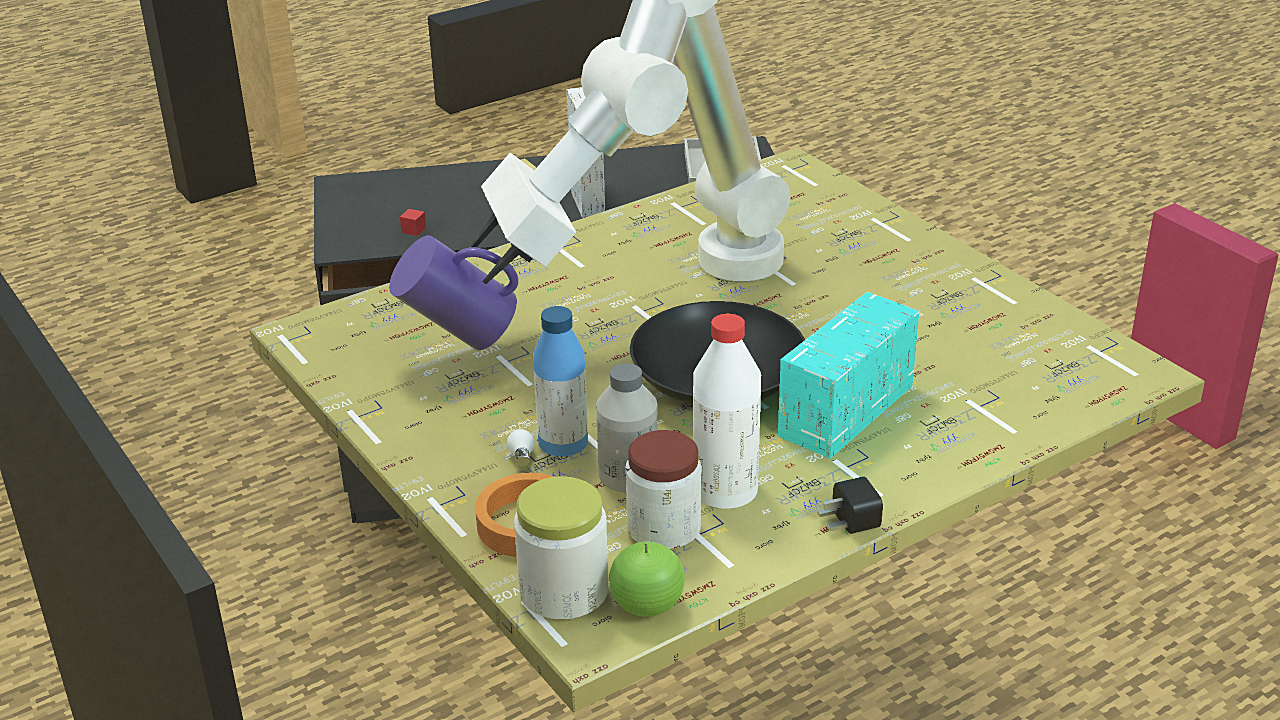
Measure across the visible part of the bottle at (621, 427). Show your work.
True size ≈ 5.7 cm
Edges: (597, 427), (657, 427)
Apparent size = 657 - 597 = 60 px
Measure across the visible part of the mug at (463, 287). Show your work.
True size ≈ 13.1 cm
Edges: (407, 250), (511, 318)
Apparent size = √((511 - 407)² + (318 - 250)²) = 124 px
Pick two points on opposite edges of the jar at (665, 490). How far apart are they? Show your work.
True size ≈ 6.7 cm
Edges: (626, 490), (700, 490)
Apparent size = 700 - 626 = 74 px
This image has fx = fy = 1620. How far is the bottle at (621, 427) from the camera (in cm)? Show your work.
Distance = focal length × true size / apparent size = 1620 × 5.7 / 60 = 153.9 cm
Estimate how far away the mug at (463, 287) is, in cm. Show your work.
Distance = focal length × true size / apparent size = 1620 × 13.1 / 124 = 171.1 cm
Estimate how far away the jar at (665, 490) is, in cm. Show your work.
Distance = focal length × true size / apparent size = 1620 × 6.7 / 74 = 146.7 cm
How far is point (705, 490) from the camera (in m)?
1.542
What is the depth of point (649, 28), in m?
1.637
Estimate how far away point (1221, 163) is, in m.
3.826
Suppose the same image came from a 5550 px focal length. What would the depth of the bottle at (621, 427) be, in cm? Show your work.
Distance = focal length × true size / apparent size = 5550 × 5.7 / 60 = 527.2 cm
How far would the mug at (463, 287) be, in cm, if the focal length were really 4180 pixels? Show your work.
Distance = focal length × true size / apparent size = 4180 × 13.1 / 124 = 441.6 cm
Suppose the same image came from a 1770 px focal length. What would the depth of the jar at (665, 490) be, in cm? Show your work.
Distance = focal length × true size / apparent size = 1770 × 6.7 / 74 = 160.3 cm
